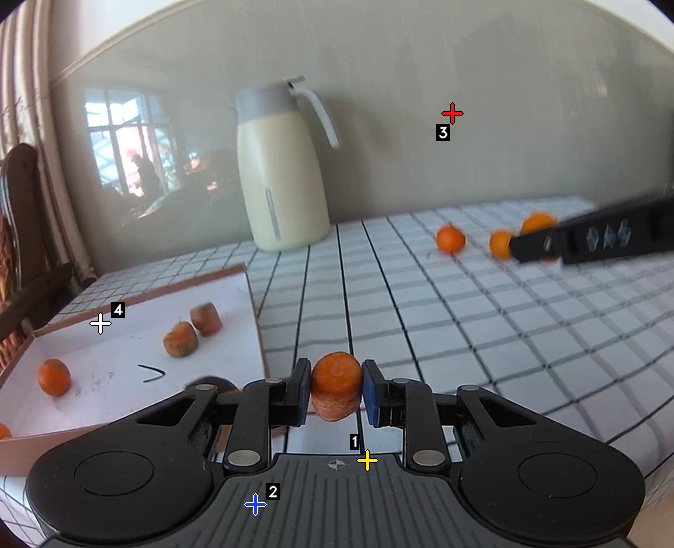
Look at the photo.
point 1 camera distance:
6.1 centimeters
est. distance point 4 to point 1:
39.3 centimeters
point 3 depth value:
53.2 centimeters
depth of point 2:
4.7 centimeters
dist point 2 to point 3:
67.3 centimeters
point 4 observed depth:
31.2 centimeters
